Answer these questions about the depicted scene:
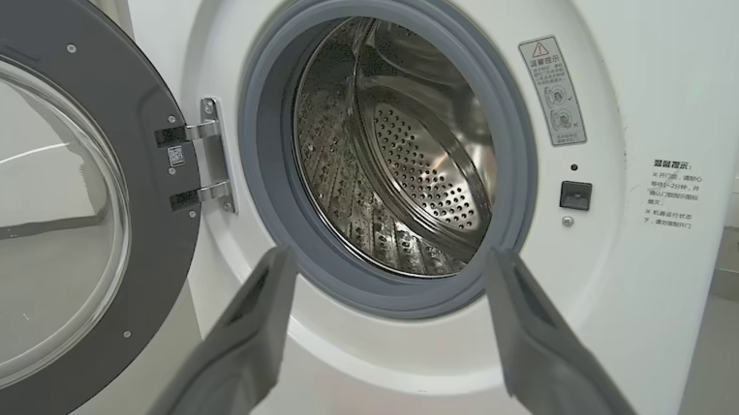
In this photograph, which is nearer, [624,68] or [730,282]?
[624,68]

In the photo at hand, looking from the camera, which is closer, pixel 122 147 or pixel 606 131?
pixel 606 131

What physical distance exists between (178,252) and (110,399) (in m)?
0.454

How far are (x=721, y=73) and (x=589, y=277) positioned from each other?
16.3cm

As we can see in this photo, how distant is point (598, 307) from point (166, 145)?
0.428 meters

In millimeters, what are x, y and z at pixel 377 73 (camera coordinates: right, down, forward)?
(11, -219, 784)

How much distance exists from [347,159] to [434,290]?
39.7 centimetres

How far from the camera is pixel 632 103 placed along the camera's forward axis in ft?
0.980

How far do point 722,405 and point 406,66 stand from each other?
0.717m

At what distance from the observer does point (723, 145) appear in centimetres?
28.0

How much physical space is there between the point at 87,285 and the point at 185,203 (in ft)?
0.410

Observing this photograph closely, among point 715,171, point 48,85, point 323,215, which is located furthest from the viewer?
point 323,215

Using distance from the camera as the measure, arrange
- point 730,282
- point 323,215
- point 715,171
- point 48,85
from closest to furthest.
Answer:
1. point 715,171
2. point 48,85
3. point 323,215
4. point 730,282

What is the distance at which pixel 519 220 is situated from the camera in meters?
0.378

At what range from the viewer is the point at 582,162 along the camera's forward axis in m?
0.341

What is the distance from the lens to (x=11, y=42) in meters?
0.387

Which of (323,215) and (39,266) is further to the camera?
(323,215)

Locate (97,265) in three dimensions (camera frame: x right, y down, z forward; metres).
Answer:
(-0.262, 0.056, 0.458)

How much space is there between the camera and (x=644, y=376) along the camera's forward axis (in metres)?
0.347

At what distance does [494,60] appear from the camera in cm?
35.3

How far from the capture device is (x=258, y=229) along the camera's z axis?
55.6cm

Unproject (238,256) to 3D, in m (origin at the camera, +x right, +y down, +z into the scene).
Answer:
(-0.161, 0.060, 0.583)

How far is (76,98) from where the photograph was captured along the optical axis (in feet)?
1.394
